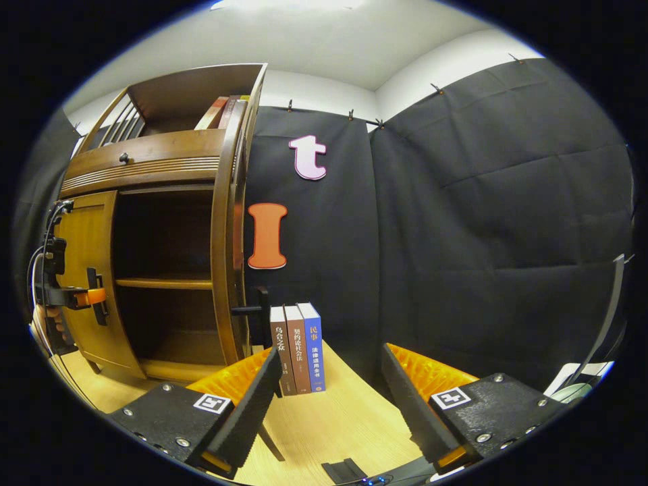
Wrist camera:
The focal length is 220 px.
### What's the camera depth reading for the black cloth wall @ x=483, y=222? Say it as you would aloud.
six hundred twenty-two millimetres

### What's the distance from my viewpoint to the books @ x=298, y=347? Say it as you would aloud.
five hundred sixteen millimetres

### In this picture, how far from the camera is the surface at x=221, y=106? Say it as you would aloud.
five hundred eighty-five millimetres

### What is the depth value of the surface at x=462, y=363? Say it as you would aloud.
five hundred ninety-two millimetres

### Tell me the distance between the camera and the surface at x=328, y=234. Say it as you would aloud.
one thousand one hundred eight millimetres

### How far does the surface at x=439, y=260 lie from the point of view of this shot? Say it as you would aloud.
eight hundred twelve millimetres

